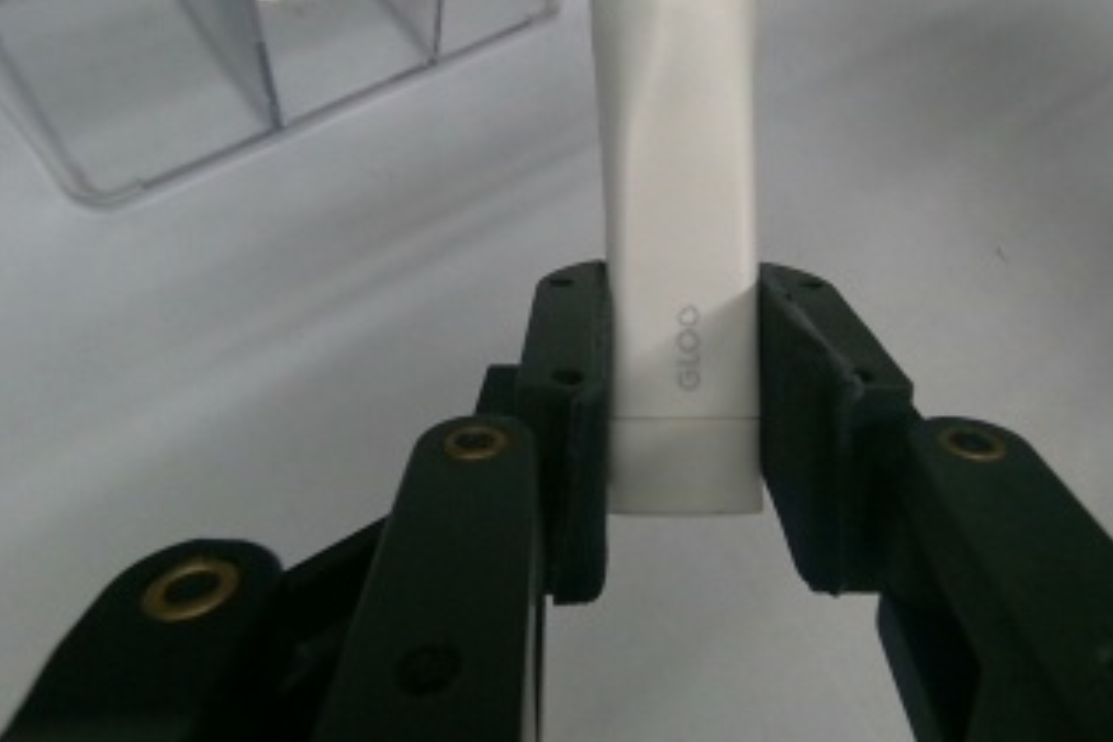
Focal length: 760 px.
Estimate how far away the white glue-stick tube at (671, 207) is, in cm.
8.8
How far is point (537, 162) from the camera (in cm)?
19.2
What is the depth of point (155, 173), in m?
0.161
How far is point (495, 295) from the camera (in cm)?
17.7
